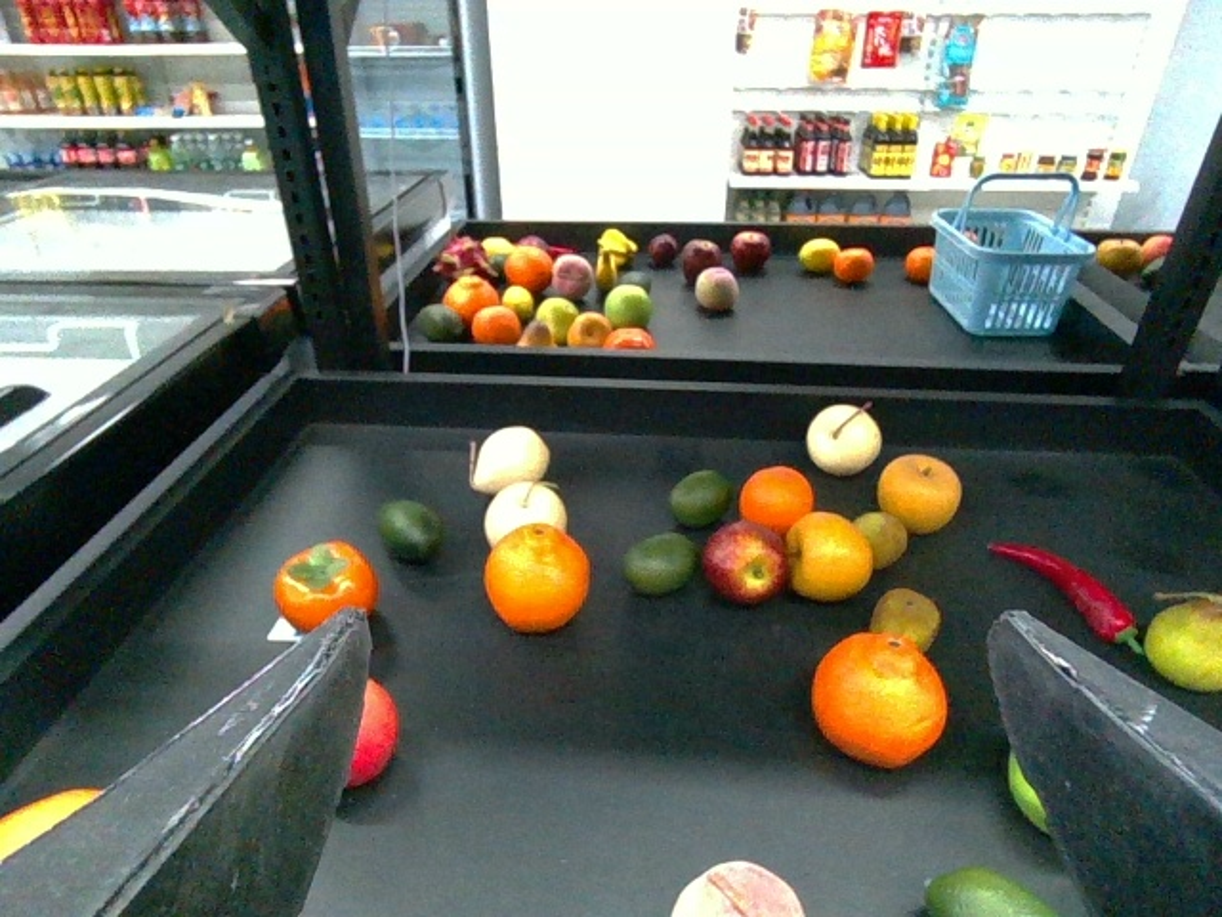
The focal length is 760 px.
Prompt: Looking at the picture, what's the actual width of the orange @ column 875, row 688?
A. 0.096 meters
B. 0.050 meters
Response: A. 0.096 meters

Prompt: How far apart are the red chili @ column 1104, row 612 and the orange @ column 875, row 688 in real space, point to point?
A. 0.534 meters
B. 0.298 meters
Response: B. 0.298 meters

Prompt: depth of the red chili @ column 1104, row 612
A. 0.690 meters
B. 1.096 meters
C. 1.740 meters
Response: A. 0.690 meters

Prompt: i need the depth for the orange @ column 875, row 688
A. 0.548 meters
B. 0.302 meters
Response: A. 0.548 meters

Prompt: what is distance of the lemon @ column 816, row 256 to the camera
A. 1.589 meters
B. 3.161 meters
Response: A. 1.589 meters

